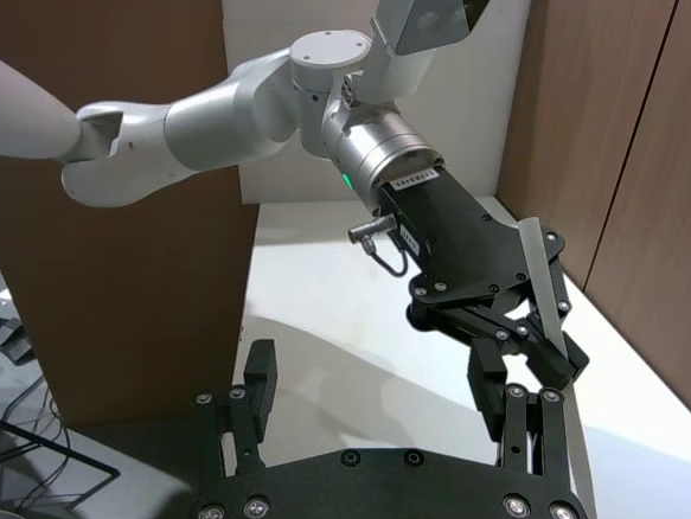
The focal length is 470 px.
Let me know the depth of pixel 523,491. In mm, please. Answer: 108
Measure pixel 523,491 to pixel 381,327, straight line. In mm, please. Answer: 497
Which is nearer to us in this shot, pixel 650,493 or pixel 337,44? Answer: pixel 337,44
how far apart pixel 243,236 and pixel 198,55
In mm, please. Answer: 360
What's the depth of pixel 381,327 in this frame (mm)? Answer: 603
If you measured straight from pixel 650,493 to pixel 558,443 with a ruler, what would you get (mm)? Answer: 400
